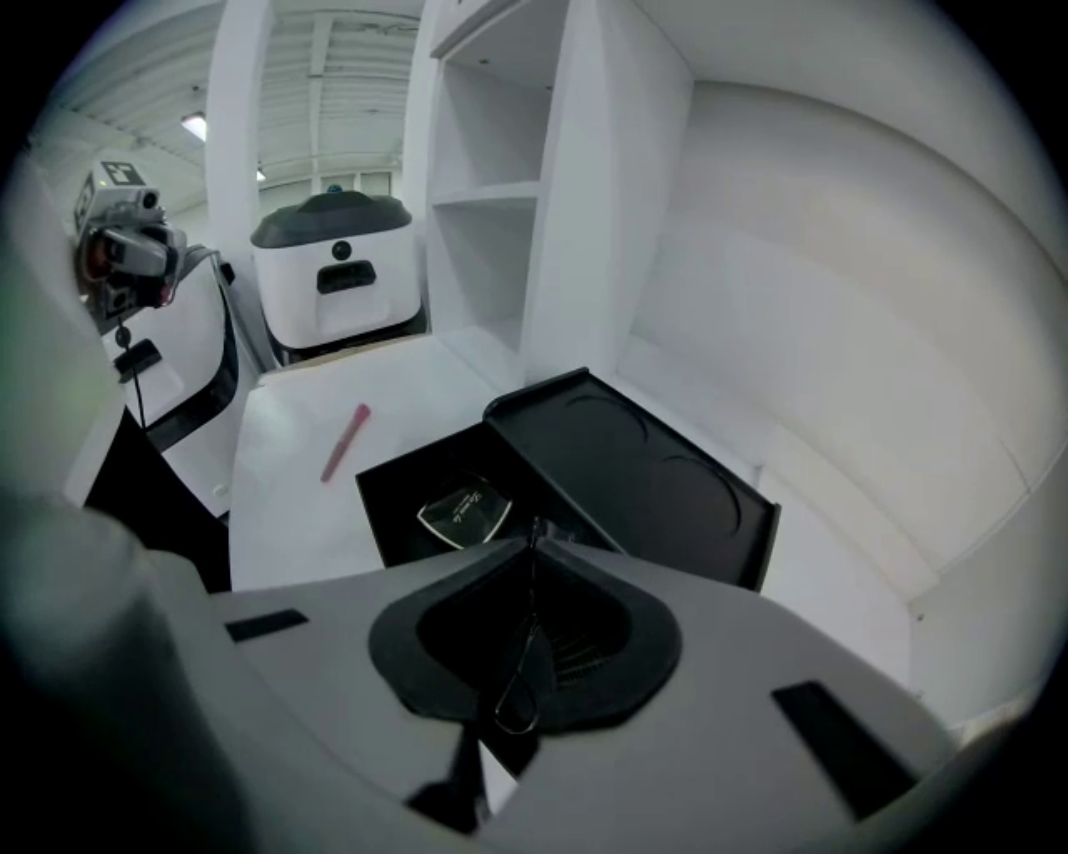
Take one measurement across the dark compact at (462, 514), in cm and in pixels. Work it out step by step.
Real size ≈ 6.1 cm
Endpoints: (441, 540), (489, 484)
Apparent size = √((489 − 441)² + (540 − 484)²) = 74 px
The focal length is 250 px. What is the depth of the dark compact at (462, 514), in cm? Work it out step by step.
Distance = focal length × real size / apparent size = 250 × 6.1 / 74 = 20.6 cm
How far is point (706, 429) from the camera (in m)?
0.35
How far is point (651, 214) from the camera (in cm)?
25.6
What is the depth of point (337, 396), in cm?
31.2
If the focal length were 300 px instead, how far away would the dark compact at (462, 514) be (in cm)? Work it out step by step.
Distance = focal length × real size / apparent size = 300 × 6.1 / 74 = 24.7 cm
